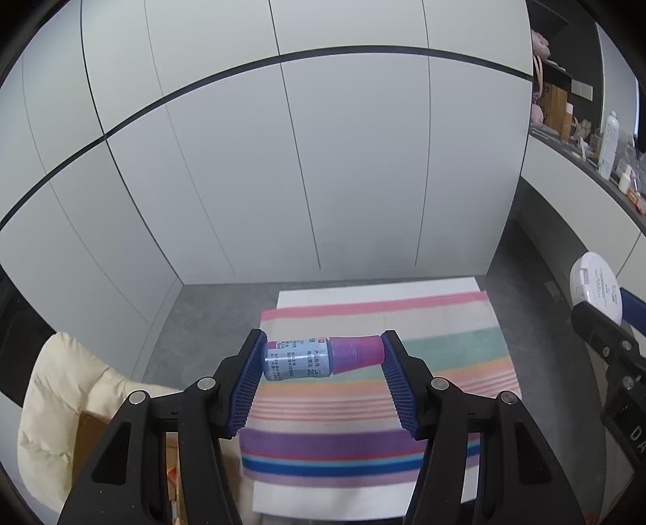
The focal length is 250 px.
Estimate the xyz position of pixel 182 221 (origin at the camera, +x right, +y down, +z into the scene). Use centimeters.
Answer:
(-66.5, -25.0, 103.9)

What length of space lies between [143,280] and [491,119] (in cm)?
169.2

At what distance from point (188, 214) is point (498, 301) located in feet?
5.100

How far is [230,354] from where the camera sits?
102.3 cm

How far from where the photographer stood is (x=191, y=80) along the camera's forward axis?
1.891 ft

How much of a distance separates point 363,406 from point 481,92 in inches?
38.54

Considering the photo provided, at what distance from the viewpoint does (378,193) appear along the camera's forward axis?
2.898 ft

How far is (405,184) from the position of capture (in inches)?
33.16

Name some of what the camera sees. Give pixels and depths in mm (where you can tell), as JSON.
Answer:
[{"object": "striped cloth", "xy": [363, 412], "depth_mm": 410}, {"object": "compact", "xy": [596, 285]}, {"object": "small blue bottle", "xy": [295, 358], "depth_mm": 105}, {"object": "cream cushion", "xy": [61, 404]}]

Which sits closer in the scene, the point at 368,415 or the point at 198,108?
the point at 368,415

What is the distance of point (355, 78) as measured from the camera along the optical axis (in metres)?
0.584

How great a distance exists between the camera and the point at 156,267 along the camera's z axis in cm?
115.4

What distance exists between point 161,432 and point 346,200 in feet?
3.069

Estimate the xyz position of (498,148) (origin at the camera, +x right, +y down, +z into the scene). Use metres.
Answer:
(0.661, -0.466, 0.662)

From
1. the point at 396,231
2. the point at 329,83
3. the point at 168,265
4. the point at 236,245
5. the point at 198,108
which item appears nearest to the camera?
the point at 329,83

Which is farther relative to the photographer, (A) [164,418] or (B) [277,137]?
(B) [277,137]

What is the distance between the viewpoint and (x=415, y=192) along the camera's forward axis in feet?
2.833

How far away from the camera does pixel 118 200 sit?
851 millimetres
